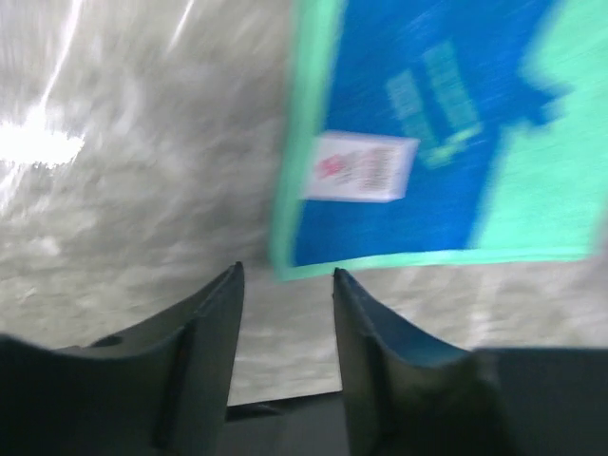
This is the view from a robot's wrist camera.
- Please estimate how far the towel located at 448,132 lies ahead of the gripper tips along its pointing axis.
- Roughly 7.8 centimeters.
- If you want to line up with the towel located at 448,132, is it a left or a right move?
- Right.
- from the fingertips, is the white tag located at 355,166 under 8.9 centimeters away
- yes
